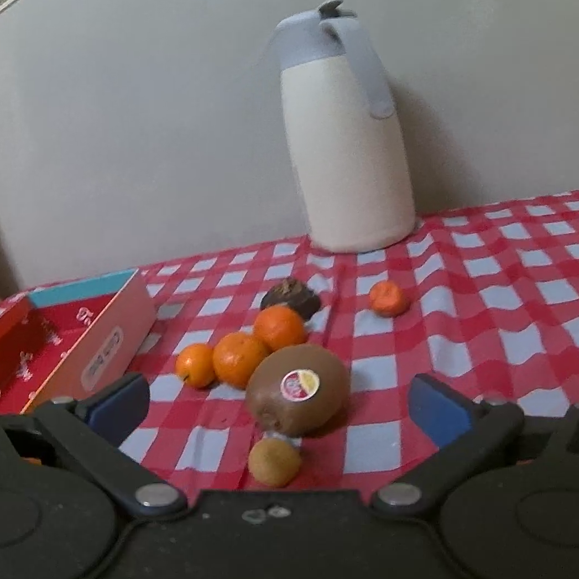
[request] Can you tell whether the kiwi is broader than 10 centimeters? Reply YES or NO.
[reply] NO
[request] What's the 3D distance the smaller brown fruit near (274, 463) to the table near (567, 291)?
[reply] about 24.6 centimeters
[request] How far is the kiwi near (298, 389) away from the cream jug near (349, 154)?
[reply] about 25.9 centimeters
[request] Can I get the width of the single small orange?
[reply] about 3.1 centimeters
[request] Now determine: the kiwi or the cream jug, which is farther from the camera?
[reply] the cream jug
